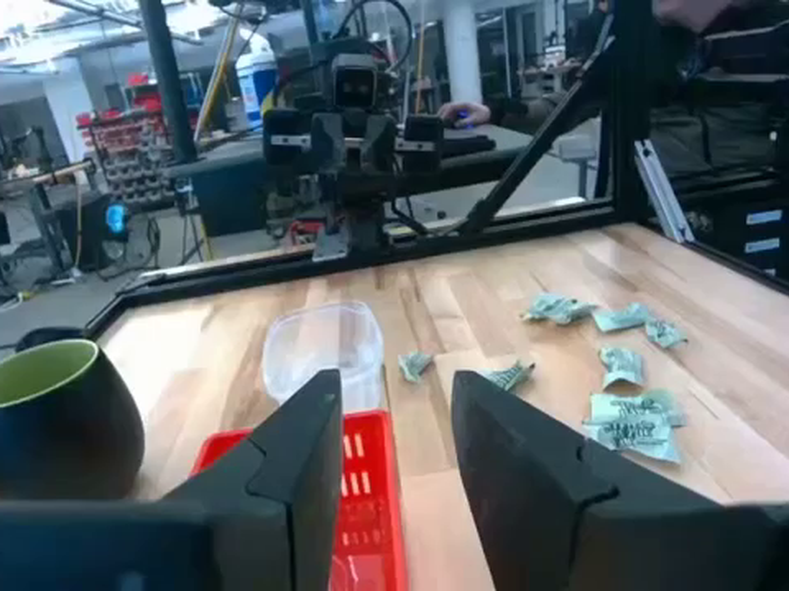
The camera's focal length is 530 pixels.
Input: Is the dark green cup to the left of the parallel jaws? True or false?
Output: True.
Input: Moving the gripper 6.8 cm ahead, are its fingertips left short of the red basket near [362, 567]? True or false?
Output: True.
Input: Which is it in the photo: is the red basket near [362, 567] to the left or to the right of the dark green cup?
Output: right
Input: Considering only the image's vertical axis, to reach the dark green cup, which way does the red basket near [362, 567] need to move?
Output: up
